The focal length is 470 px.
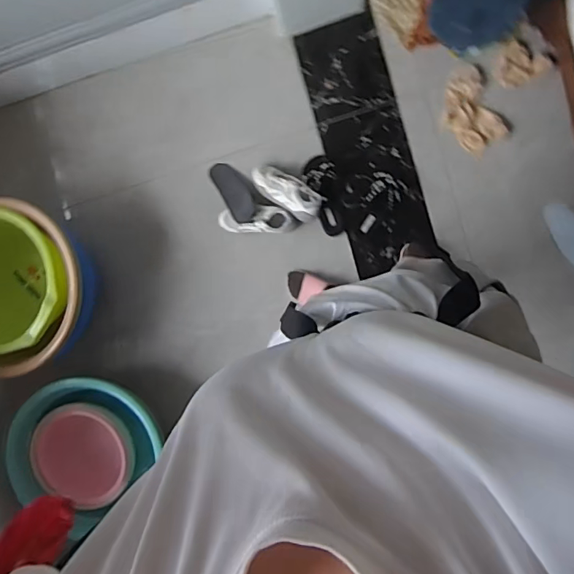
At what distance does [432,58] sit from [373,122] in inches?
9.28

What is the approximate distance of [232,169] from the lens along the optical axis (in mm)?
1451

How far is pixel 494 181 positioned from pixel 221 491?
1372 mm

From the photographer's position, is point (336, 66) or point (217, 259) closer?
point (336, 66)

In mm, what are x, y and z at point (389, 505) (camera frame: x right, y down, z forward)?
(45, 95, 207)

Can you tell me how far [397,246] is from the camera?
143.4 centimetres

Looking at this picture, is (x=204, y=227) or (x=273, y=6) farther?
(x=204, y=227)

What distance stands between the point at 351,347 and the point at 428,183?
1251 millimetres

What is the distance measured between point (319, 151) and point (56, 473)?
1238 mm

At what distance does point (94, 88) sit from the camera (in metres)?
1.606

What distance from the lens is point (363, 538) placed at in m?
0.195

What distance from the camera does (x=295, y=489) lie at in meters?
0.228

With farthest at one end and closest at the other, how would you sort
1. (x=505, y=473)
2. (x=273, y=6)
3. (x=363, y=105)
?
(x=363, y=105)
(x=273, y=6)
(x=505, y=473)

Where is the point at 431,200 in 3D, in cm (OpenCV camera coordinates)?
(44.1, -26.3, 144.2)

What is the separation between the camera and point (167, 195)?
5.305 ft

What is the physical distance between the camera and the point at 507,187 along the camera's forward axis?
1.458 metres

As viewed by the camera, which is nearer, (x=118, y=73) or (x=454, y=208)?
(x=454, y=208)

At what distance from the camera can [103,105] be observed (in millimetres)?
1614

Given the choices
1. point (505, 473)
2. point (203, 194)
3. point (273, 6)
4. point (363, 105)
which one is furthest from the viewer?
point (203, 194)

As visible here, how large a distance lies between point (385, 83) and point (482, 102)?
28.9 centimetres

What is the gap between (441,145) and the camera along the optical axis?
140.9 cm

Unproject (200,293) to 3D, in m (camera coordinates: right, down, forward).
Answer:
(-0.299, 0.022, 1.640)

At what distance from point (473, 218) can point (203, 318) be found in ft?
3.046
